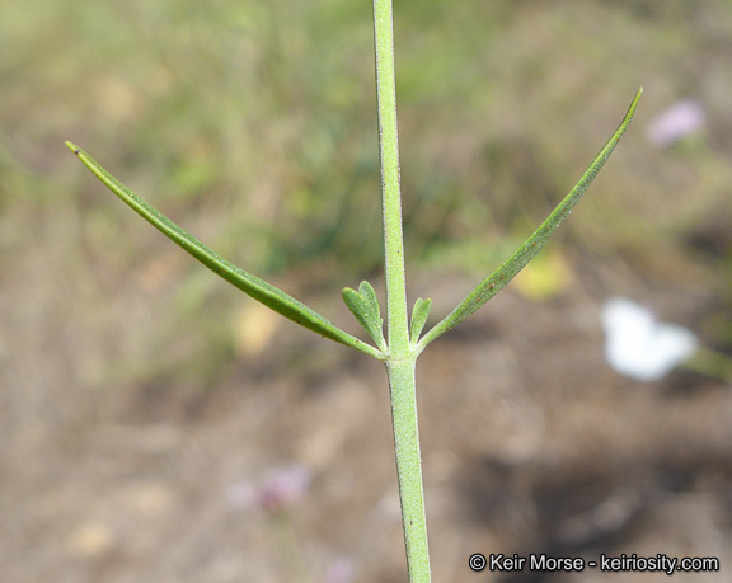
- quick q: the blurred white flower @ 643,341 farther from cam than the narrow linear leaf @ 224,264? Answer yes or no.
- yes
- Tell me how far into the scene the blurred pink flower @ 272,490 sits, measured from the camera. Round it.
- 8 inches
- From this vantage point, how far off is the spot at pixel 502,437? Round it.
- 11 inches
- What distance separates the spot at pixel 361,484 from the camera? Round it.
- 11 inches
